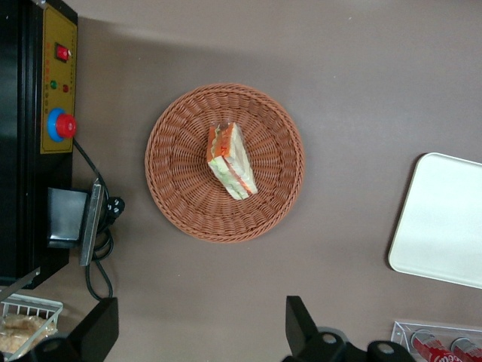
If you could just squeeze the sandwich through an opening, would the round reddish-brown woven wicker basket at column 191, row 197 make it through that same opening?
=> no
If a lid made to fit the sandwich were put over the round reddish-brown woven wicker basket at column 191, row 197, would it be too small?
=> yes
